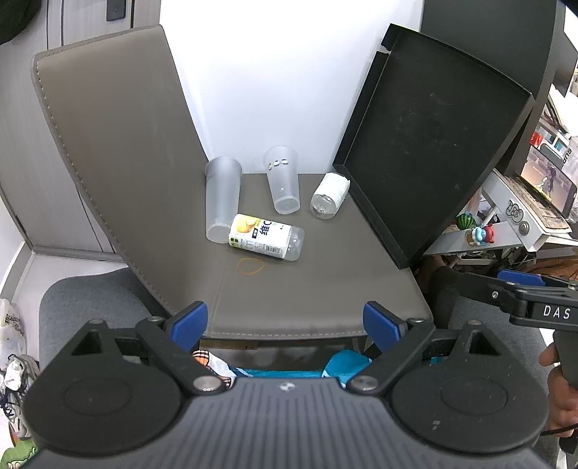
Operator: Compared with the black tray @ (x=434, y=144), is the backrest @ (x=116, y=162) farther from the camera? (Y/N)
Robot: N
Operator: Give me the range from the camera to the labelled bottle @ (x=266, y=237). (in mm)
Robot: Around 468 millimeters.
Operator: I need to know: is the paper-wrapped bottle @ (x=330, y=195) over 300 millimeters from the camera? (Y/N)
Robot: Y
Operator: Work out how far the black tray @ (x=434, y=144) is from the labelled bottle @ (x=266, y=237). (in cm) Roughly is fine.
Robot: It's about 36 centimeters.
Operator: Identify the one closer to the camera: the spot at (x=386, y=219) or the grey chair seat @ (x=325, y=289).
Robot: That's the grey chair seat @ (x=325, y=289).
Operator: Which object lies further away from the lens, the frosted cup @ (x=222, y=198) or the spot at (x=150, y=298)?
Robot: That would be the frosted cup @ (x=222, y=198).
